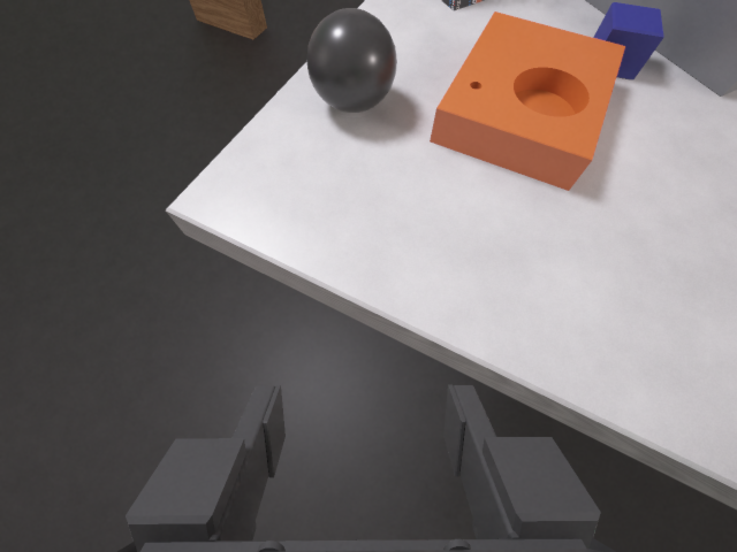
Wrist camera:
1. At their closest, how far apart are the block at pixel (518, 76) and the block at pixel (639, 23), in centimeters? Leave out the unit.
0.5
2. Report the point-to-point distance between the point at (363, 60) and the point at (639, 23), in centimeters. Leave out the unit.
19.5
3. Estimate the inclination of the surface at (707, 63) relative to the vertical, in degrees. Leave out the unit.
0
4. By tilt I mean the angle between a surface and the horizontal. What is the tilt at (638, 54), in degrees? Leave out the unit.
90
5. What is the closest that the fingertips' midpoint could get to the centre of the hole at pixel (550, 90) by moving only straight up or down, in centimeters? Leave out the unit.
21.9
